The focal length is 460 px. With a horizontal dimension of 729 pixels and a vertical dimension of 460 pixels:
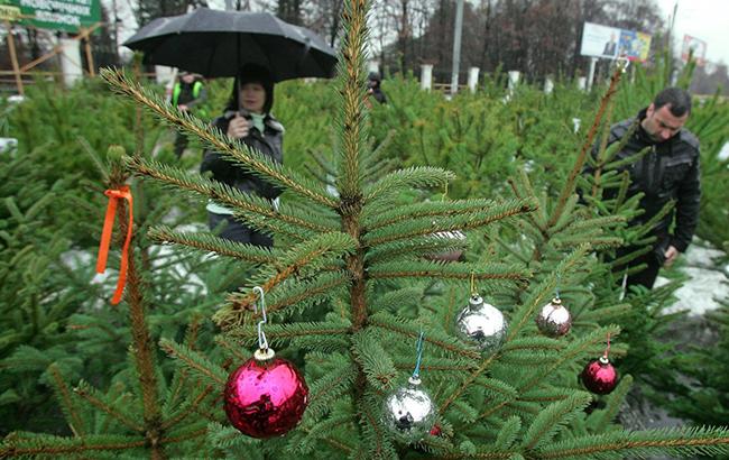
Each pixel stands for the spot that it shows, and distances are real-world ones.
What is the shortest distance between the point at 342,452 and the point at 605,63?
41892 millimetres

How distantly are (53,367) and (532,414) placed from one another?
55.0 inches

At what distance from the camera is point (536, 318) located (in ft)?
5.59

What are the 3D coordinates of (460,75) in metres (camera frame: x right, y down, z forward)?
(7.29, -11.73, 35.25)

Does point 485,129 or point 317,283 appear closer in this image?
point 317,283

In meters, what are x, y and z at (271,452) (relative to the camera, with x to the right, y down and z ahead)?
(-0.27, 0.65, 1.35)

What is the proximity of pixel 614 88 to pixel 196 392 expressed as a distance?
6.68ft

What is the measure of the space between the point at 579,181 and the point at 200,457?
2.70 meters

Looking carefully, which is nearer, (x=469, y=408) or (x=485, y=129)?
(x=469, y=408)

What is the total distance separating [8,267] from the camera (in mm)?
2180

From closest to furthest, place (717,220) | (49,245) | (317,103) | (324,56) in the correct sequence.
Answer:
1. (49,245)
2. (324,56)
3. (717,220)
4. (317,103)

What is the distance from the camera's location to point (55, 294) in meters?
2.86

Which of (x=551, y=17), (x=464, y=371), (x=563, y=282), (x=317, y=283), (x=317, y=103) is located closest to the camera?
(x=317, y=283)

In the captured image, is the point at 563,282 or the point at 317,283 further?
the point at 563,282

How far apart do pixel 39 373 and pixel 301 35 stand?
2.77 m

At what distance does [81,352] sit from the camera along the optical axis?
2.40m

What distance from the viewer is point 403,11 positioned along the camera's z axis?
98.8ft

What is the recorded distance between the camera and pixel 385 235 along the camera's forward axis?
954 millimetres

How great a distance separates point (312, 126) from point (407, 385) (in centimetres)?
614

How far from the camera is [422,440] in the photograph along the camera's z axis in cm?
116

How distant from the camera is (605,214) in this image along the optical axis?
3.08 m

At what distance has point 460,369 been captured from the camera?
1.09 meters

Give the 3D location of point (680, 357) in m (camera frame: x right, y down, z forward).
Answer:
(1.92, 0.77, 2.82)
